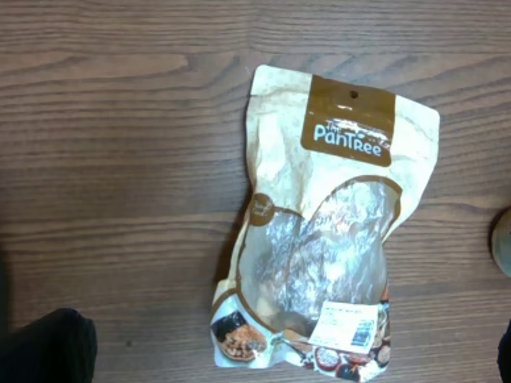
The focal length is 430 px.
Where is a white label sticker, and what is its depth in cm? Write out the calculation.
Pixel: (347, 327)
Edges: (340, 349), (346, 304)
Size in the image = √((346 − 340)² + (349 − 304)²) = 45 px
Physical size ≈ 3.4 cm
Depth = focal length × physical size / size in the image = 430 × 3.4 / 45 = 32.5 cm
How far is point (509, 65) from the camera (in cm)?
36.8
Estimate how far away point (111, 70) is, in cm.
31.9
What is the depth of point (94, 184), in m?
0.32
